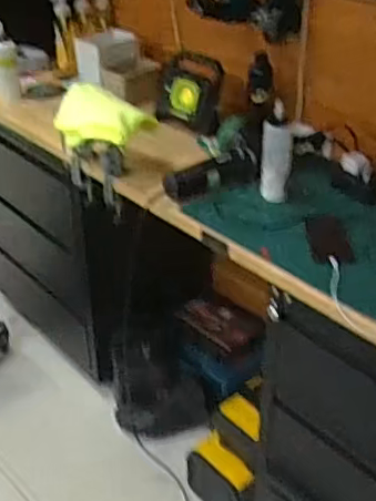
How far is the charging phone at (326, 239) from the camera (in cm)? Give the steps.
Opposite edges: (304, 218), (354, 261)
True span parallel to the image plane ~ 13.0 cm
Span in pixels = sqrt((354 - 304)**2 + (261 - 218)**2) = 66 px
Focal length ~ 650 px
Distance from the camera = focal length * true span / span in pixels = 650 * 13.0 / 66 = 128.0 cm
